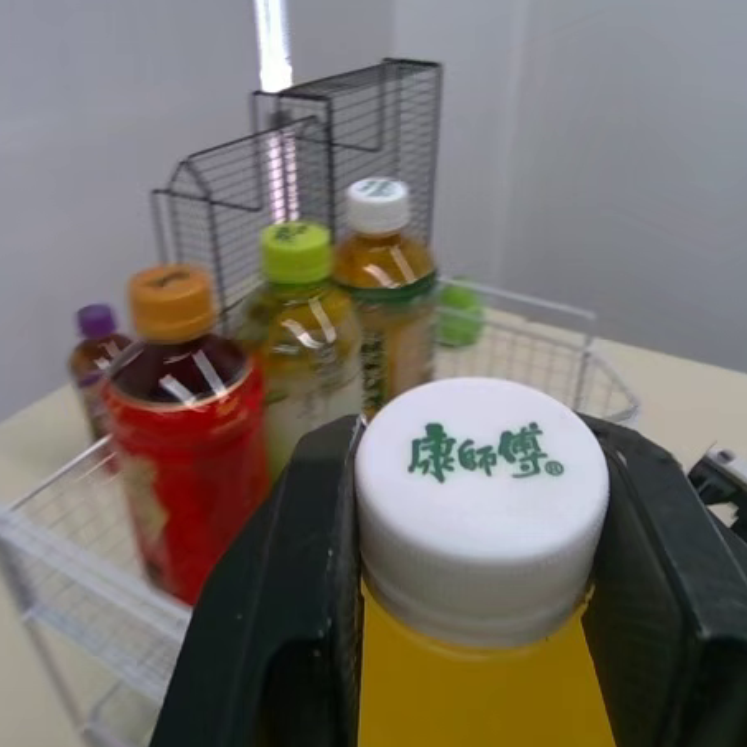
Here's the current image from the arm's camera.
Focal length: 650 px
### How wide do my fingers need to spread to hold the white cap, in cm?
2.8 centimeters

